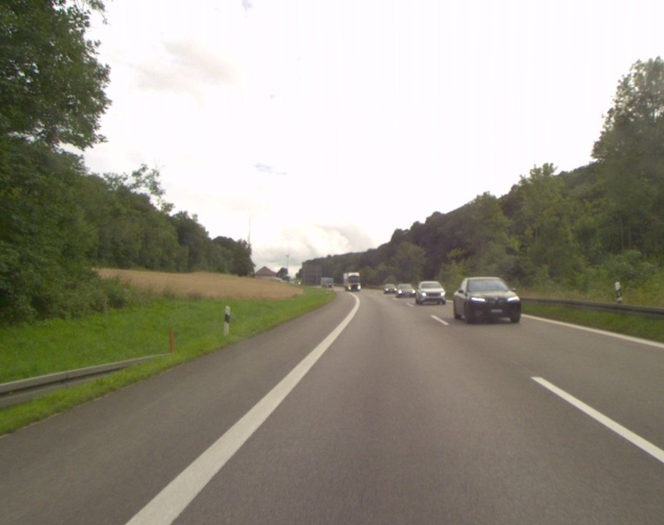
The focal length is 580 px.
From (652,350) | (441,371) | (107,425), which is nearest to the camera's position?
(107,425)

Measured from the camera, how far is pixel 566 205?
2803 inches

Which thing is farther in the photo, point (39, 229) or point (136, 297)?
point (136, 297)

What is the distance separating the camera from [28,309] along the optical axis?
1709 cm

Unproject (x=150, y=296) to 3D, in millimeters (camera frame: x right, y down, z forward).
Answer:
(-7898, 1585, 26432)

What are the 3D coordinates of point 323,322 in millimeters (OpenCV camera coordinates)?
(-248, 2663, 25466)

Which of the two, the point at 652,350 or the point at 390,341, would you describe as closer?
the point at 652,350

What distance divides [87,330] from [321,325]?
9.22 metres

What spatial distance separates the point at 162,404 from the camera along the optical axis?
8.54m

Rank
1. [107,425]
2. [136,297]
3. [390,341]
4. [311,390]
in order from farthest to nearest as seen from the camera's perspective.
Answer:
[136,297]
[390,341]
[311,390]
[107,425]

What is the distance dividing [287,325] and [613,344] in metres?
13.4

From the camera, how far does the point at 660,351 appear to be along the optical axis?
1181cm

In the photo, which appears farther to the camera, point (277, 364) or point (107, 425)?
point (277, 364)

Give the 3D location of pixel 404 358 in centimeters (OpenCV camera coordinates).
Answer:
(163, 210, 1229)

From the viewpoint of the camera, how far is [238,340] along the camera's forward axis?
17024 millimetres

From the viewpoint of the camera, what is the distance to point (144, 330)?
57.4 feet

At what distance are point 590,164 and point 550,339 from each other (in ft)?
165

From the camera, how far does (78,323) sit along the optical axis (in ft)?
62.3

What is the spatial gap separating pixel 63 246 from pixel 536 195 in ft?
227

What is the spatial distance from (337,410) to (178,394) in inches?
119

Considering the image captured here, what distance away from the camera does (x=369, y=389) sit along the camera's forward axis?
9.06 meters

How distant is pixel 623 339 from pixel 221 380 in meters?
10.2

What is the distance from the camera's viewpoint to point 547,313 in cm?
2271
